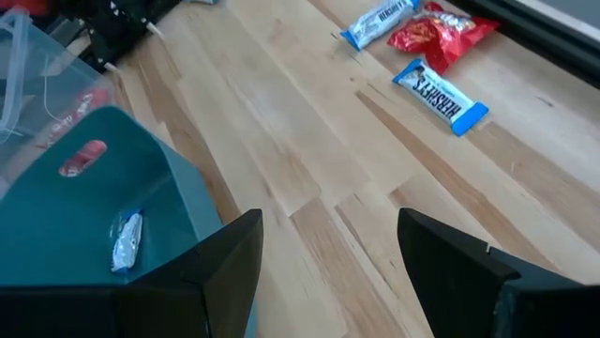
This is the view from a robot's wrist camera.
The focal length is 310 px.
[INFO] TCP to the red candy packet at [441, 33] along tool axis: 8.8 inches.
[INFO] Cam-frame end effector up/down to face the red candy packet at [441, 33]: Up.
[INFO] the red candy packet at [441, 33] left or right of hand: Right.
